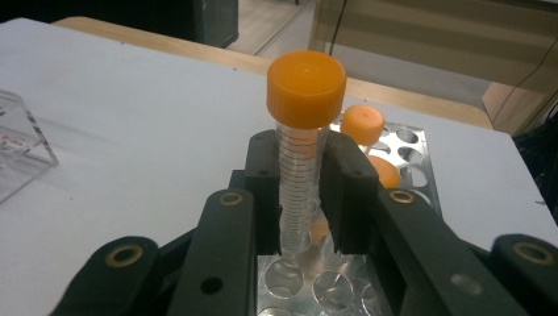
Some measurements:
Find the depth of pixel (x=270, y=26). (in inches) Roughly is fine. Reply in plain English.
The depth is 101 inches.

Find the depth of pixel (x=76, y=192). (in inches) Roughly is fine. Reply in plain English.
The depth is 10 inches.

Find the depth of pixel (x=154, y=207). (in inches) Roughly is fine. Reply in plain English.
The depth is 10 inches.

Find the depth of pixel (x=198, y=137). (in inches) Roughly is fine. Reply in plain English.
The depth is 12 inches.

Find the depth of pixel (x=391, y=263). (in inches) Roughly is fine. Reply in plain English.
The depth is 3 inches.

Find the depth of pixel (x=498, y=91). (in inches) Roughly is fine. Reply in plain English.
The depth is 64 inches.

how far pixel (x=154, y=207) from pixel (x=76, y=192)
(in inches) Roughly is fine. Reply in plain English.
Roughly 3 inches.

